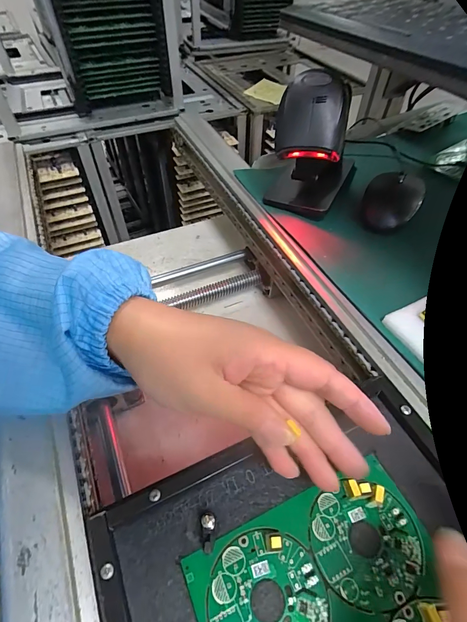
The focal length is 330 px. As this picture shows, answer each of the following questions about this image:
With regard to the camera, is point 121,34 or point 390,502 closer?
point 390,502

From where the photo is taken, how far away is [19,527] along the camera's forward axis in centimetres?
19.9

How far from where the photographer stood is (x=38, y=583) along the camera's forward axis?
18.3 centimetres

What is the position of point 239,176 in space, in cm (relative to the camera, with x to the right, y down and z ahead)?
(0.9, -18.2, 45.1)

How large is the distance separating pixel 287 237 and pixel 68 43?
0.50 meters

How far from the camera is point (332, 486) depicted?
0.633 feet

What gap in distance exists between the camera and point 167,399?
183mm

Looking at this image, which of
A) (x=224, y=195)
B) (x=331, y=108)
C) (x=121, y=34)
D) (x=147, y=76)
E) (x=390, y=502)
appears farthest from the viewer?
(x=147, y=76)

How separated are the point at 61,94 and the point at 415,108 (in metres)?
0.71

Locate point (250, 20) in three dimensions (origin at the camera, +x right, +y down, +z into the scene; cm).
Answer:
(5.0, -86.4, 98.5)

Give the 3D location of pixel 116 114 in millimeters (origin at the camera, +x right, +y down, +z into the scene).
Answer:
(-224, -376, 635)

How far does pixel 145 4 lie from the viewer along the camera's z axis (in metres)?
0.53

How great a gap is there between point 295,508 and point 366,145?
48.0cm

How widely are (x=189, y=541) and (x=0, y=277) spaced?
0.701 feet

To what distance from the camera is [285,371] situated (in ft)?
0.61

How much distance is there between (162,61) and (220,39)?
0.47 m

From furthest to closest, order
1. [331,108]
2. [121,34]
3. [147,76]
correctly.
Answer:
[147,76] > [121,34] > [331,108]

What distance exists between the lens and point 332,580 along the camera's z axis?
0.19 metres

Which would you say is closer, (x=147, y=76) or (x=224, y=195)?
(x=224, y=195)

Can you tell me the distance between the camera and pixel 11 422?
236 mm

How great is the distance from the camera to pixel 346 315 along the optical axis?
31.1cm

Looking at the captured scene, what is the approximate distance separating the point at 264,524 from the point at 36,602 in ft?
0.43
